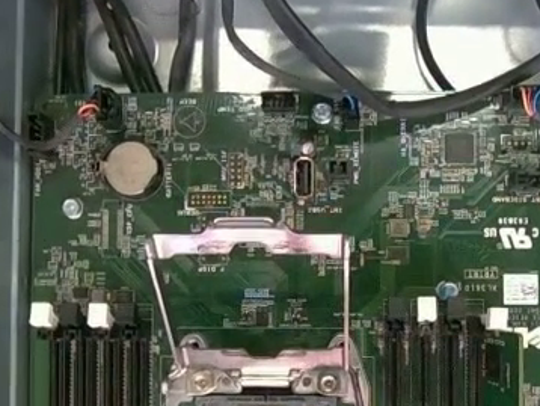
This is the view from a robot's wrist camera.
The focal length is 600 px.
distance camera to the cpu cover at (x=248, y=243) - 22.3 centimetres.
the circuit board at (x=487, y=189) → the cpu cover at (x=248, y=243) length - 9.2 centimetres.
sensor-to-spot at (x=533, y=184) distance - 21.0 centimetres.
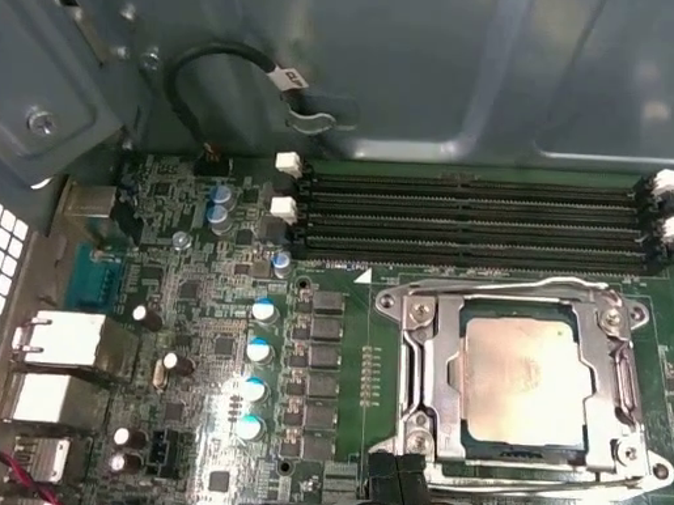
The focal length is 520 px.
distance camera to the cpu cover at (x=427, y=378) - 17.6 centimetres.
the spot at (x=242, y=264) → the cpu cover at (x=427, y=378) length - 8.2 centimetres.
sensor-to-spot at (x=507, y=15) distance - 15.4 centimetres.
